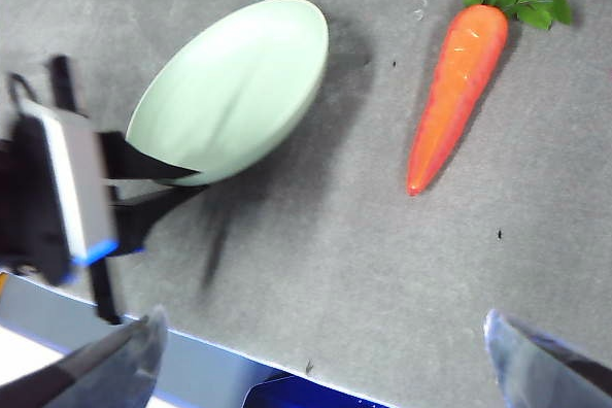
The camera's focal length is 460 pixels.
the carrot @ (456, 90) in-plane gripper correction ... 3 inches right, 2 inches up.
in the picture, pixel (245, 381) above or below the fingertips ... Below.
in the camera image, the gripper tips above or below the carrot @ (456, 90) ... Below.
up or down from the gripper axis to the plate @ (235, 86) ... Up.
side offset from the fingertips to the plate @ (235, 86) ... 3 inches left.
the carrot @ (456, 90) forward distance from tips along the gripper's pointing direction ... 9 inches.
